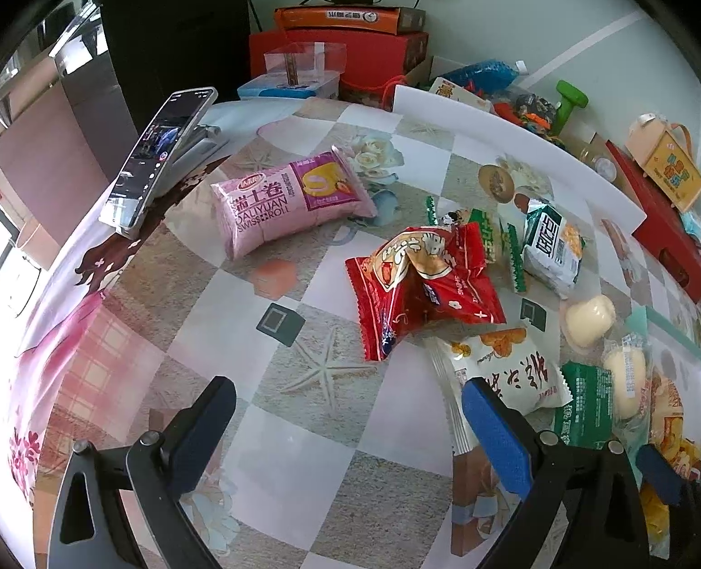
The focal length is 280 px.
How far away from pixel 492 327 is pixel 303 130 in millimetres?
249

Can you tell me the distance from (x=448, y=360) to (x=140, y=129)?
50.8 centimetres

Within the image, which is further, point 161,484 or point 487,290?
point 487,290

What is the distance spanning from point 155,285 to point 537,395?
23.5cm

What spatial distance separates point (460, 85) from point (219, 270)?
50.9cm

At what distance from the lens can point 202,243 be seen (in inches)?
6.72

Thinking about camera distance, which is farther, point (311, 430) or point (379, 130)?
point (379, 130)

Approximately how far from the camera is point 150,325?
137mm

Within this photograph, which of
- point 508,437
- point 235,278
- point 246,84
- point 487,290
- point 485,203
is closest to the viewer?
point 508,437

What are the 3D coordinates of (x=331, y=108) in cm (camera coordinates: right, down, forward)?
(-2.1, -20.1, 27.2)

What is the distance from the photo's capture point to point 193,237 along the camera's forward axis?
16.6 cm

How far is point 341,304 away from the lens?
16.5 cm

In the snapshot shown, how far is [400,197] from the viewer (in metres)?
0.216

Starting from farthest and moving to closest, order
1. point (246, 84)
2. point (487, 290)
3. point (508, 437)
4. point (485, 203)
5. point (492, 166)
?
point (246, 84) > point (492, 166) > point (485, 203) > point (487, 290) > point (508, 437)

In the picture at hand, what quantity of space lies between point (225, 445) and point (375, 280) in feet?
0.394

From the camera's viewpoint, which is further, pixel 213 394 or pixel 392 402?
pixel 392 402

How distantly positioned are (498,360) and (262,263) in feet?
0.510

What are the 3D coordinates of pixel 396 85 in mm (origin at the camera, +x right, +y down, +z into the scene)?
(58, -249, 282)

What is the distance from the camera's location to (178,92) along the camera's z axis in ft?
0.682

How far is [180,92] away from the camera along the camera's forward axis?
0.208m

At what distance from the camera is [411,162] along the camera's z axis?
235mm

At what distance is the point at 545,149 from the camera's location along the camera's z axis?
25.4 cm

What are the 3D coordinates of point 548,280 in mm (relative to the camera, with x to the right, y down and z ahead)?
(151, -5, 175)
